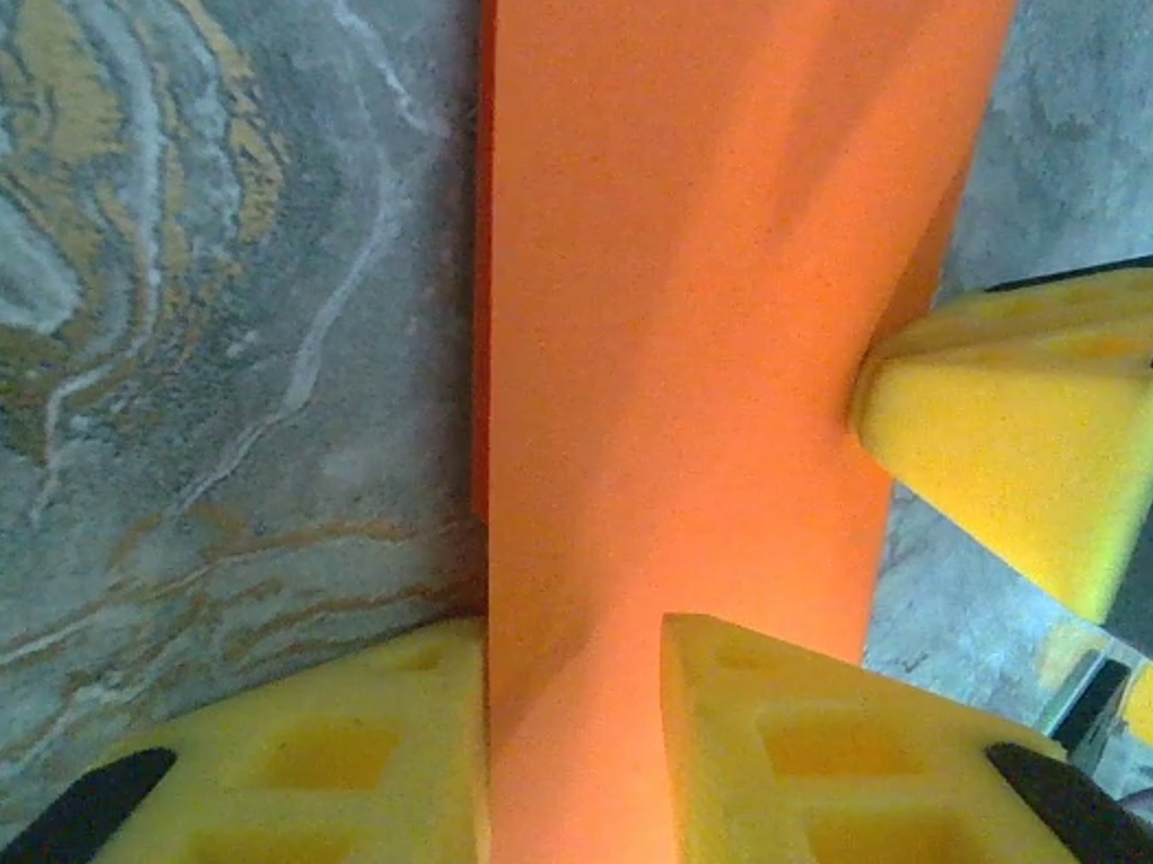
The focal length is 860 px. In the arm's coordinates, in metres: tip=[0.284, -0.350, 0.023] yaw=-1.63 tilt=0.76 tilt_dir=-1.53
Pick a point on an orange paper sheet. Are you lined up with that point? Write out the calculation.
Orange paper sheet: at (750, 9)
Where the gripper would land, going straight down: (543, 639)
Offset right in the picture ≈ 0.029 m
Offset up in the picture ≈ 0.066 m
Picture right, in the arm's axes = (cos(yaw), sin(yaw)) = (cos(-1.63), sin(-1.63)) = (-0.059, -0.998)
Picture up, in the arm's axes = (-sin(yaw), cos(yaw)) = (0.998, -0.059)
Move = offset right × picture right + offset up × picture up = 0.029 × (-0.059, -0.998) + 0.066 × (0.998, -0.059) = (0.064, -0.033) m
New position = tip + move = (0.284, -0.350) + (0.064, -0.033) = (0.348, -0.383) m
Length of the move = √(0.064² + (-0.033)²) = 0.072 m
Lined up (within 0.02 m)? 0.072 ≥ 0.02, so no
